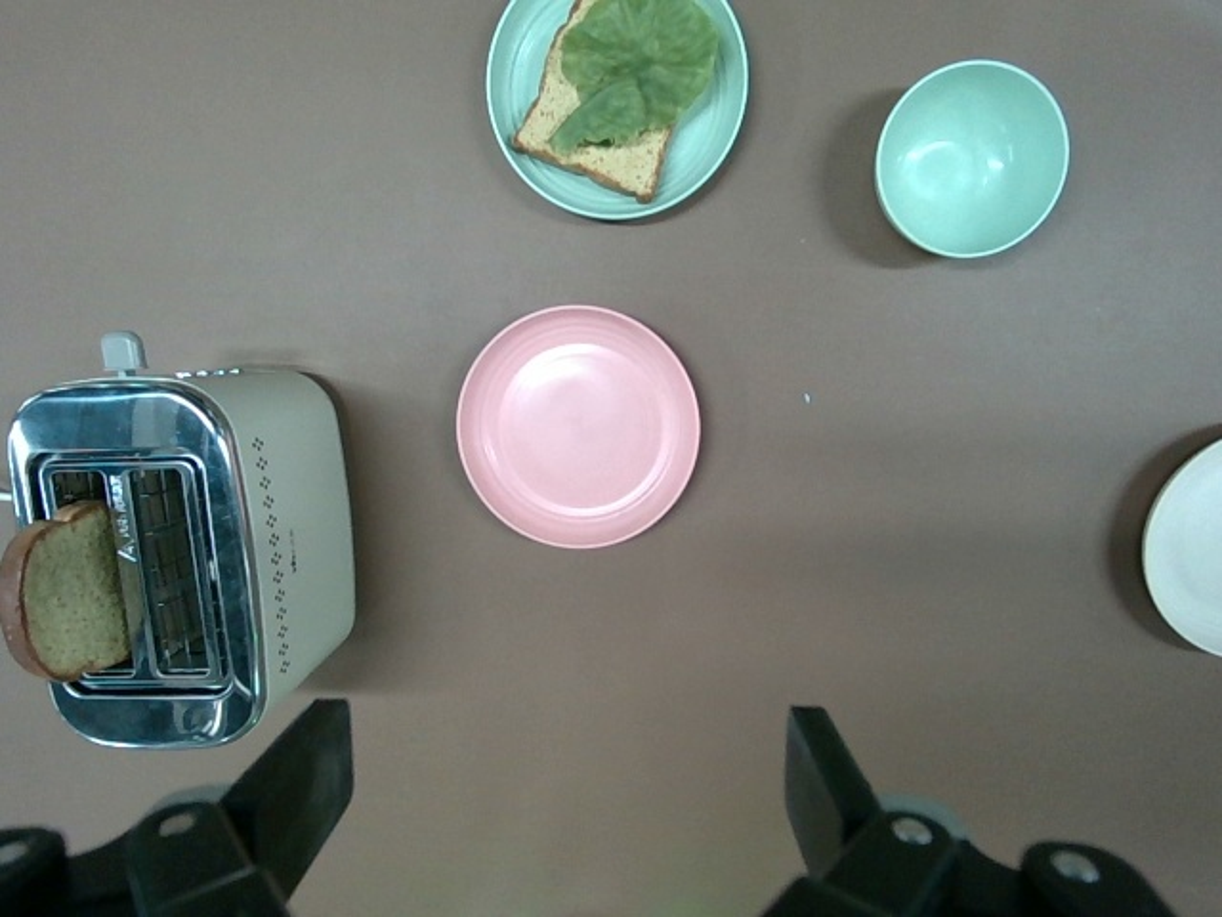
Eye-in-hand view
Operator: Does the pink plate at x=579, y=415 have a width larger than 10 centimetres? Yes or no?
Robot: yes
Operator: From this vantage point, how far off is the pink plate at x=579, y=415? No need to be exact. Don't use digits.
Robot: sixty-two centimetres
Operator: Please report the distance between the lens and the light blue plate at x=728, y=106. No need to be exact. Don't use digits.
Robot: fifty-six centimetres
